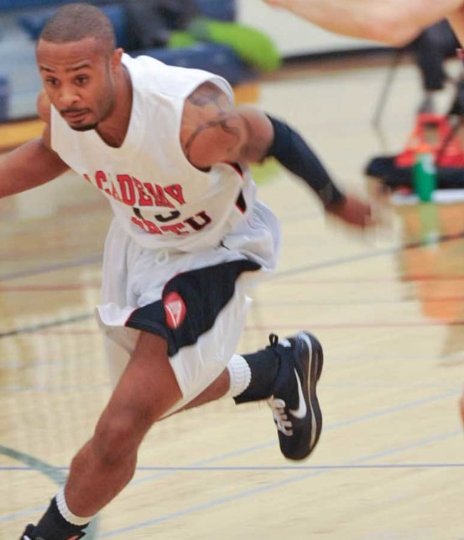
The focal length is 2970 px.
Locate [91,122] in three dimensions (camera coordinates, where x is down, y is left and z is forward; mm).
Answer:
(-339, 321, 6795)

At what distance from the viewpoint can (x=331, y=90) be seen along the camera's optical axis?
29.6 meters

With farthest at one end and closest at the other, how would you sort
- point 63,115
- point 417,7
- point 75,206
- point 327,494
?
point 75,206
point 327,494
point 63,115
point 417,7

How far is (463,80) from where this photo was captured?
20.5 metres

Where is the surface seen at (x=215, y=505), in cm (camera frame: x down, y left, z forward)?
(66, 5, 832)

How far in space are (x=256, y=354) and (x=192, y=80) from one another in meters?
1.64

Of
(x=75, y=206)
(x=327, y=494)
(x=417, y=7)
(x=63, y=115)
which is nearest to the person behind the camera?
(x=417, y=7)

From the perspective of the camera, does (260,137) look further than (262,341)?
No

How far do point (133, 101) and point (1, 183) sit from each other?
80 centimetres

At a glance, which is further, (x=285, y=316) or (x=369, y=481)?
(x=285, y=316)

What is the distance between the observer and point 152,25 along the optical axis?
26.3m

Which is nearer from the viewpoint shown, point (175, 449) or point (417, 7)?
point (417, 7)

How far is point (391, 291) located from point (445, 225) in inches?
123

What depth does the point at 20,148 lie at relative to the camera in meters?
7.68

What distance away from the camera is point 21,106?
962 inches

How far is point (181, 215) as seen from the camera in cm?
727

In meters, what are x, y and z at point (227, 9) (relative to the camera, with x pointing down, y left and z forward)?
(-2.63, 0.04, 30.00)

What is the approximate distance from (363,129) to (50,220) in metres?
7.09

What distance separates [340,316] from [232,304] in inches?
206

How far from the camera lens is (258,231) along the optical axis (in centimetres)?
768

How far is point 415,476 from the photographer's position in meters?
8.66

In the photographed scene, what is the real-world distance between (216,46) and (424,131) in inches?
258

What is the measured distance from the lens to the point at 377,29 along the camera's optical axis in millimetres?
5647
